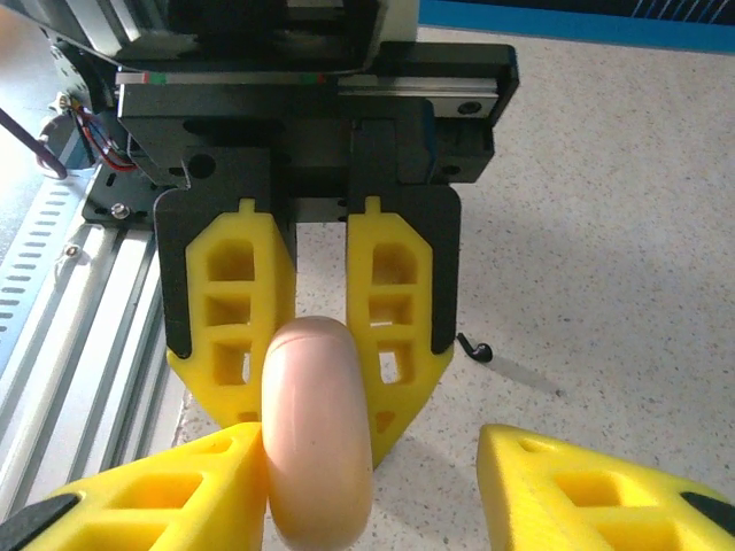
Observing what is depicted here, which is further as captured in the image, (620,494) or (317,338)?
(317,338)

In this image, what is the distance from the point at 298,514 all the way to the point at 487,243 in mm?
357

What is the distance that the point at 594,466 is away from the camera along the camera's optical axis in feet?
0.23

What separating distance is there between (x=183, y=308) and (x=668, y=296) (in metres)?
0.42

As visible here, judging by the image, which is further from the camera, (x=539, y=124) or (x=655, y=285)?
(x=539, y=124)

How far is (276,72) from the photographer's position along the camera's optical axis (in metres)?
0.10

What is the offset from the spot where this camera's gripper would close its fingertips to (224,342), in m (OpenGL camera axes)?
(-0.034, 0.020, -0.010)

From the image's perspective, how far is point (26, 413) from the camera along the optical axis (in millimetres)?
311

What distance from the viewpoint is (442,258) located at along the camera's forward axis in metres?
0.10

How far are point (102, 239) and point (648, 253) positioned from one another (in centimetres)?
48.9

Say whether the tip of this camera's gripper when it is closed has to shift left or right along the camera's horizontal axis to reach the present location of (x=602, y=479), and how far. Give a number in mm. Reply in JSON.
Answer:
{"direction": "right", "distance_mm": 35}

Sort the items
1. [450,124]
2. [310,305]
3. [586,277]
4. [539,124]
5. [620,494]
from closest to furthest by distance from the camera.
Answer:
1. [620,494]
2. [450,124]
3. [310,305]
4. [586,277]
5. [539,124]

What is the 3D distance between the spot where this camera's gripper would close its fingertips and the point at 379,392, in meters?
0.01

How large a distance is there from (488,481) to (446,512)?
244 mm

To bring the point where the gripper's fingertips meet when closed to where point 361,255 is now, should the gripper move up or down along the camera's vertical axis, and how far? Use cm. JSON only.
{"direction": "up", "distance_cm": 4.0}

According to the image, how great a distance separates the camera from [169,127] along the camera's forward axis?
0.10 m

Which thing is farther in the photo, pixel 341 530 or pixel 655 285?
pixel 655 285

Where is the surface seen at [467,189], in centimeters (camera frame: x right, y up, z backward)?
(9.6, 8.8, -43.7)

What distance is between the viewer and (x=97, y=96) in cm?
32.9

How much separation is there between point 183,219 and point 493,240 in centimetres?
34.7

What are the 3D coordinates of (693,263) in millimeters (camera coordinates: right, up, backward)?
(299, 15, -411)

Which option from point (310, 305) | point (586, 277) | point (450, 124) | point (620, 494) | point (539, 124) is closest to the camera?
point (620, 494)

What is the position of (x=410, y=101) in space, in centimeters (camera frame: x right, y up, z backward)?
(0.9, 4.1, -10.2)

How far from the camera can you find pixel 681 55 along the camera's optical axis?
0.57 m

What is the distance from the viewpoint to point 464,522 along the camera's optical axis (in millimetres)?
296

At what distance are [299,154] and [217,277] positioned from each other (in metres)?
0.04

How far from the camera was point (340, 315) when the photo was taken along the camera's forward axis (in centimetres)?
36.3
